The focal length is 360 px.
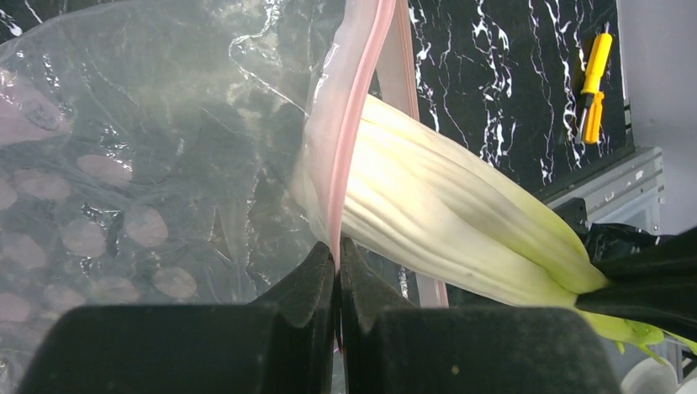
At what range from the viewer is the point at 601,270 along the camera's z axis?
16.6 centimetres

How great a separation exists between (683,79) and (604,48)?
0.148 meters

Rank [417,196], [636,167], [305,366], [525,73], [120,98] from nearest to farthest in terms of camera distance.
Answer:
[305,366], [417,196], [120,98], [525,73], [636,167]

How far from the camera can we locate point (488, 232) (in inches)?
6.09

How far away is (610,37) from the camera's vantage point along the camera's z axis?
0.478 m

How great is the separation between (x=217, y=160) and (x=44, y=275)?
0.509 feet

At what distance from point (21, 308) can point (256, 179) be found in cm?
19.9

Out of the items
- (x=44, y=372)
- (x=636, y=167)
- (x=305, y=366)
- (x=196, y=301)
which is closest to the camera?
(x=44, y=372)

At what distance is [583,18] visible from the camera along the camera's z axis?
47.8 centimetres

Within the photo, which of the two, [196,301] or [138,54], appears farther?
[196,301]

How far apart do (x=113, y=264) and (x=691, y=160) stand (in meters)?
0.760

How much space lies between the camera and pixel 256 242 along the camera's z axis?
333mm

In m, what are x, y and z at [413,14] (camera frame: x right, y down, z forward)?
(0.066, -0.186, 0.372)

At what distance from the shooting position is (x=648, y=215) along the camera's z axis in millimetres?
601

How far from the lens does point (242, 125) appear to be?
0.311 m

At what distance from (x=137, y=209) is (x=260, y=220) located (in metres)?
0.100

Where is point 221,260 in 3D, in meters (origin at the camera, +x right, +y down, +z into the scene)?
(-0.114, 0.057, 0.324)

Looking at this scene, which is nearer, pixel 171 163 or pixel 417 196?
pixel 417 196

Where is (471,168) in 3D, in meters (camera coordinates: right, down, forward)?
(0.052, -0.012, 0.154)

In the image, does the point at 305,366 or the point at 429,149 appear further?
the point at 429,149

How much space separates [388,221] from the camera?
142 millimetres

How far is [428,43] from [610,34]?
12.21 inches

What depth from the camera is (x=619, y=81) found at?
0.526m
